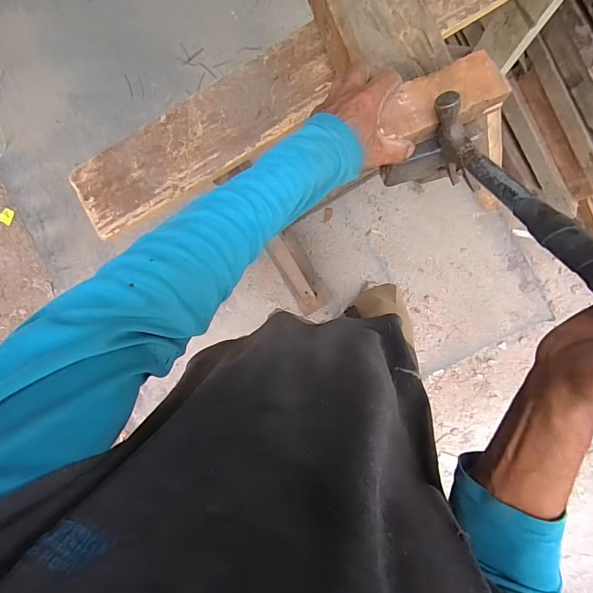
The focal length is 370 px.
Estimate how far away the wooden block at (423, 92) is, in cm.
40.8
